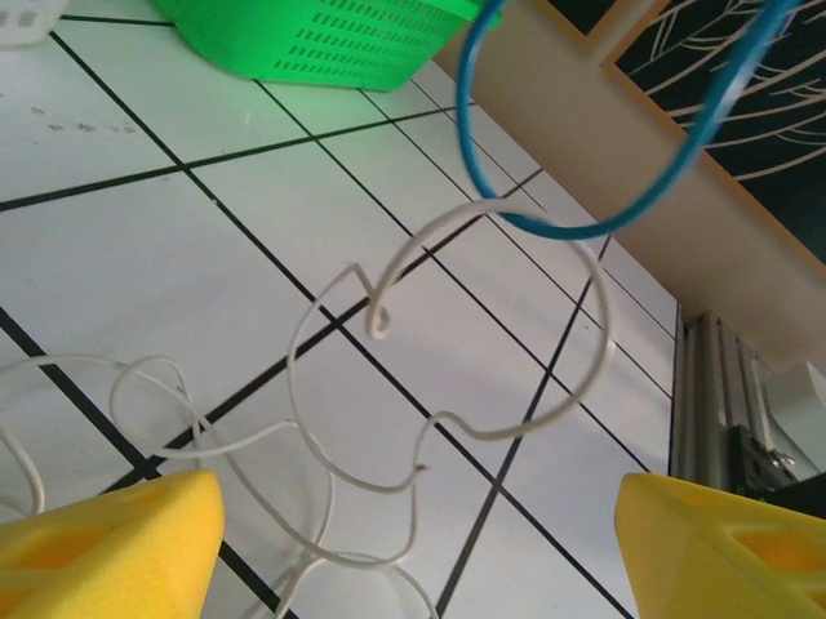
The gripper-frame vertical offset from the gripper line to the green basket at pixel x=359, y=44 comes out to 8.2 centimetres up.
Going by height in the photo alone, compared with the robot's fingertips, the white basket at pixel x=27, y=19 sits higher.
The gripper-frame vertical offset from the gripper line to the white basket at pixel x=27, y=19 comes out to 8.7 centimetres up.
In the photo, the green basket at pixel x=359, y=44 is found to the left of the gripper.
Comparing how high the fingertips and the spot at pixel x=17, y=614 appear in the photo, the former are higher.
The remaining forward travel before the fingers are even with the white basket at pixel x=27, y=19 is 15.9 centimetres.
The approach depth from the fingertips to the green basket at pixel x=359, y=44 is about 29.4 centimetres.
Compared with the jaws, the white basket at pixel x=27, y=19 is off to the left.
